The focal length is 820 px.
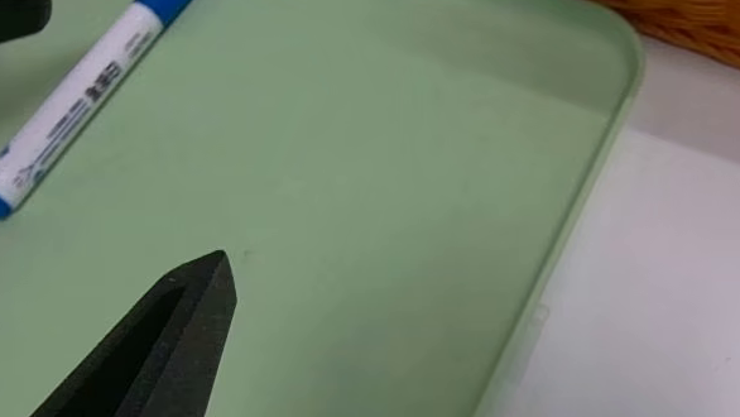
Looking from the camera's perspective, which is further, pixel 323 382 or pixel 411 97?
pixel 411 97

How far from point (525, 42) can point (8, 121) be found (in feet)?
0.714

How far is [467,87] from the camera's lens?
1.105ft

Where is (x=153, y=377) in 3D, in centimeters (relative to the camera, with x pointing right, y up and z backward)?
(-2.4, -1.9, -9.3)

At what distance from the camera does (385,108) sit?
33.9 centimetres

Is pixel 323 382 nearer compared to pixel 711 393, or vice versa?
pixel 711 393

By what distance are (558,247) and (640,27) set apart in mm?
109

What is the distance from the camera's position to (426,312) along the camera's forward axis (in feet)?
0.941

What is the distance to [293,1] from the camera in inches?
14.91

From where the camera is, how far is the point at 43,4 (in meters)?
0.316

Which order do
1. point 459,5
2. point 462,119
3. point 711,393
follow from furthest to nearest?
1. point 459,5
2. point 462,119
3. point 711,393

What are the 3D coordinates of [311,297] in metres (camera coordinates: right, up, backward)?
(-0.020, -0.032, -0.298)

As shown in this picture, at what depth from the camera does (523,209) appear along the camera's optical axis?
0.303 metres

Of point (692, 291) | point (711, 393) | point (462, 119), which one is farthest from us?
point (462, 119)

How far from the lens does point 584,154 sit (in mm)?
311

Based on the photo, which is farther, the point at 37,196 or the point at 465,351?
the point at 37,196

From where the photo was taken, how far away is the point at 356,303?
0.294 metres

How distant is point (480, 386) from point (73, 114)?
19.8 cm

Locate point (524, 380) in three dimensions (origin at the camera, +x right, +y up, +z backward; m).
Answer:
(0.052, -0.058, -0.268)

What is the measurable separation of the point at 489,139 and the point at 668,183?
0.071m

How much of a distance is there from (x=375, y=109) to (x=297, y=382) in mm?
118

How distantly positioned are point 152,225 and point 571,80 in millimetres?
174

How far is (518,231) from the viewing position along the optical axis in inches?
11.72
